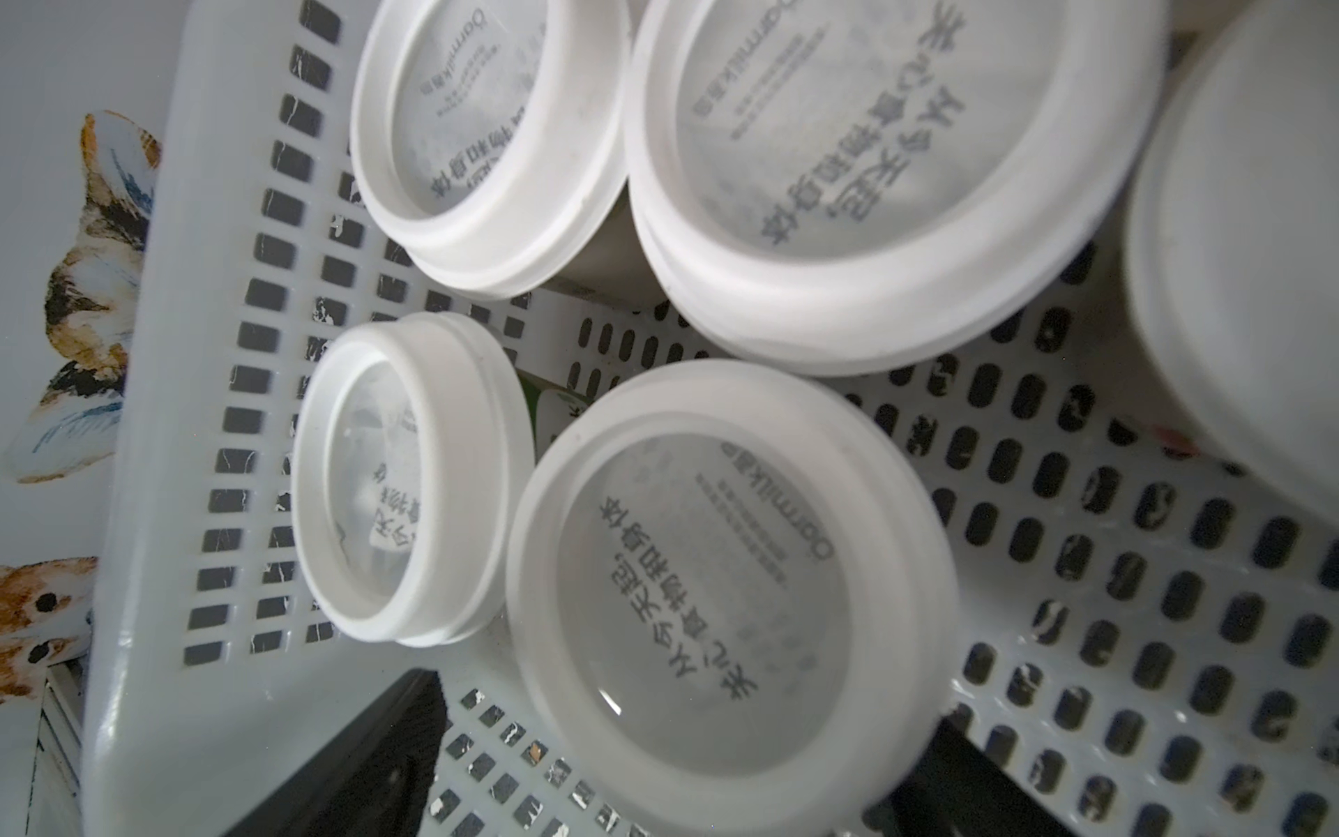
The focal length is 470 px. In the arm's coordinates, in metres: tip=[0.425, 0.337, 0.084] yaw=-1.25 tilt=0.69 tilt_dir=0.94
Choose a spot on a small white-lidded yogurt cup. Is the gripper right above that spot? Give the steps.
Small white-lidded yogurt cup: at (732, 582)
Spot straight below the gripper: (651, 691)
Gap right in the picture: about 0.022 m
Gap up in the picture: about 0.025 m
Picture right, in the arm's axes = (cos(yaw), sin(yaw)) = (cos(-1.25), sin(-1.25)) = (0.315, -0.949)
Picture up, in the arm's axes = (-sin(yaw), cos(yaw)) = (0.949, 0.315)
Move = gap right * picture right + gap up * picture up = 0.022 * (0.315, -0.949) + 0.025 * (0.949, 0.315) = (0.031, -0.013) m
Target = tip + move = (0.425, 0.337) + (0.031, -0.013) = (0.456, 0.324) m
Length of the move = sqrt(0.031^2 + (-0.013)^2) = 0.034 m
Lined up (within 0.02 m)? 0.034 >= 0.02, so no
